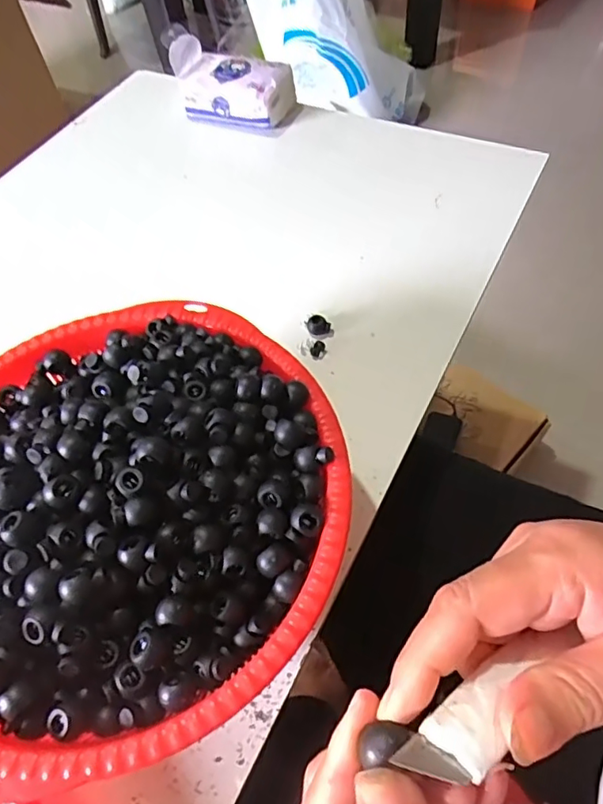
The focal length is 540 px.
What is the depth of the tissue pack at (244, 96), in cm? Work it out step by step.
Opposite edges: (178, 80), (296, 99)
True size ≈ 12.7 cm
Size in pixels = √((296 − 178)² + (99 − 80)²) = 120 px
Depth = focal length × true size / size in pixels = 540 × 12.7 / 120 = 57.1 cm
